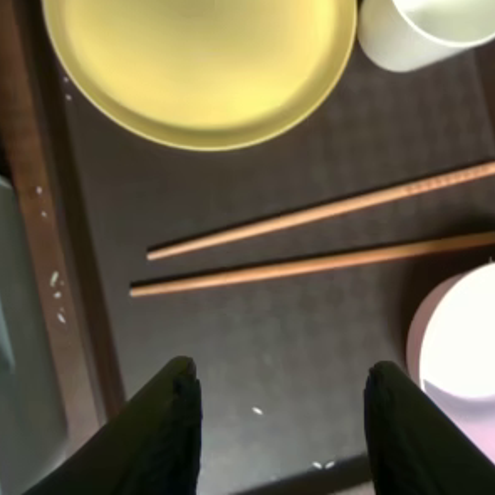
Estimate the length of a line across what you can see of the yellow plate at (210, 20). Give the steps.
Actual size ~ 18.2 cm
Endpoints: (46, 20), (354, 20)
Apparent size = 354 - 46 = 308 px
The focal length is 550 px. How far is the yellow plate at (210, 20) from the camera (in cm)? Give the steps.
Depth = focal length * actual size / apparent size = 550 * 18.2 / 308 = 32.5 cm
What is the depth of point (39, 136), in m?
0.317
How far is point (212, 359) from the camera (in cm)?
32.8
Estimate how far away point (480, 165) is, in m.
0.371
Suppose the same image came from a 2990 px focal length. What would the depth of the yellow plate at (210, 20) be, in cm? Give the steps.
Depth = focal length * actual size / apparent size = 2990 * 18.2 / 308 = 176.7 cm
